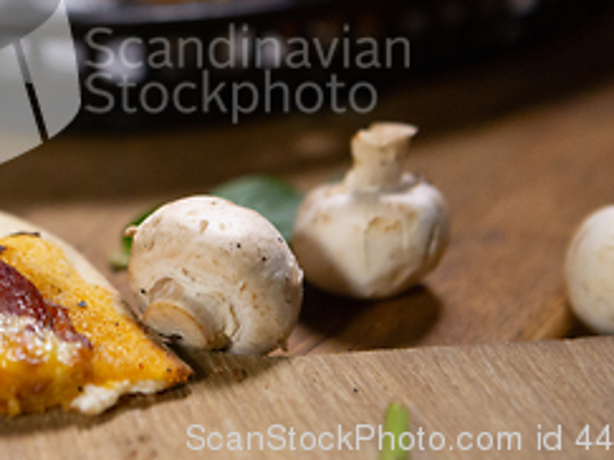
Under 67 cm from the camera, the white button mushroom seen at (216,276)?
yes
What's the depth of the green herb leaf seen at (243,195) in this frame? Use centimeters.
41.0 cm from the camera.
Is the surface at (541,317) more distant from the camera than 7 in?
yes
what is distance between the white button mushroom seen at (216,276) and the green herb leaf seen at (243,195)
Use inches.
Around 2.5 in, point to point.
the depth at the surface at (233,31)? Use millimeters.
461 mm.
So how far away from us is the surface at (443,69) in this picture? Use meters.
0.514 m, roughly.
